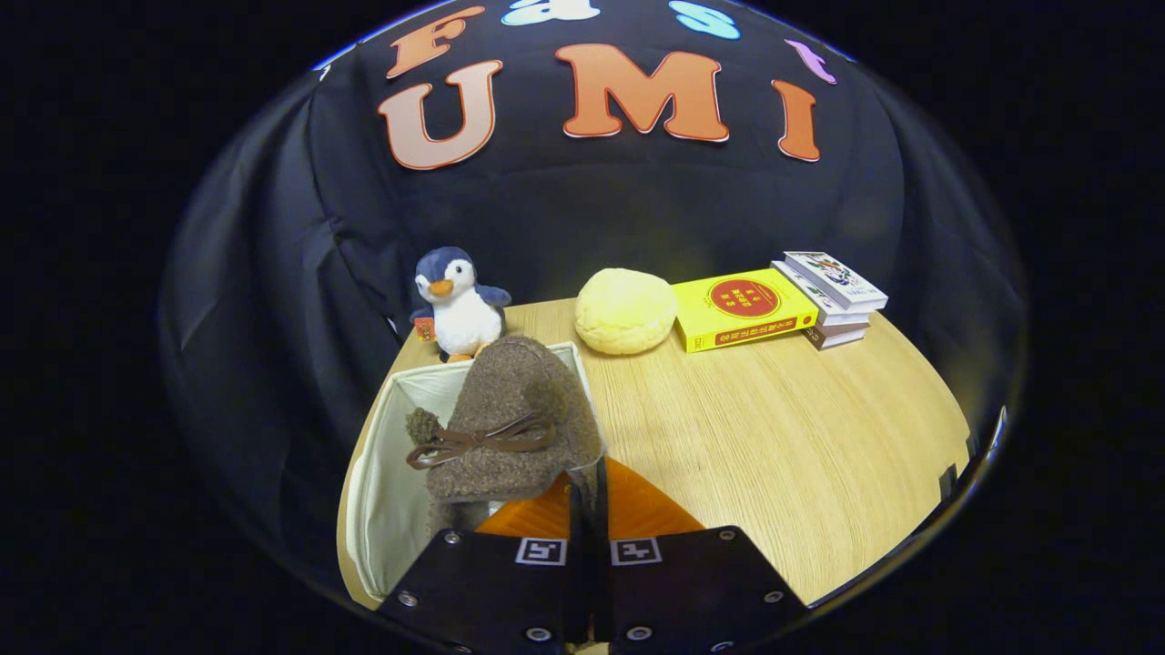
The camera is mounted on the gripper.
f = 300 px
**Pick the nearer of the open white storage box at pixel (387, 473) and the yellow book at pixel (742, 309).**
the open white storage box

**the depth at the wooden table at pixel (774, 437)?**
about 32.0 cm

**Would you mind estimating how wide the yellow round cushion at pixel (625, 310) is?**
about 15.9 cm

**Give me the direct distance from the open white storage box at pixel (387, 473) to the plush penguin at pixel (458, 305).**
about 32.4 cm

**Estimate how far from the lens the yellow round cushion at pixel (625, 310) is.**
about 41.8 cm

